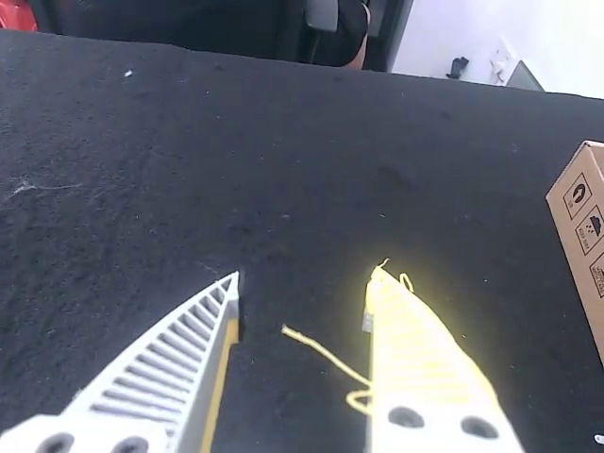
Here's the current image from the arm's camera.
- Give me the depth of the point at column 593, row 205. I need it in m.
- Around 0.278 m.
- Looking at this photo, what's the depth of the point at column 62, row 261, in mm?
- Close to 250 mm.
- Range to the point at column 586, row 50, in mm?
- 1090 mm, roughly.
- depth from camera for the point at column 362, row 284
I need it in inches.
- Maybe 10.2 in.
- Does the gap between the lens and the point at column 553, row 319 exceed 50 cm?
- no
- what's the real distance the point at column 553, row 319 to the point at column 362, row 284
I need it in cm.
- approx 11.3 cm
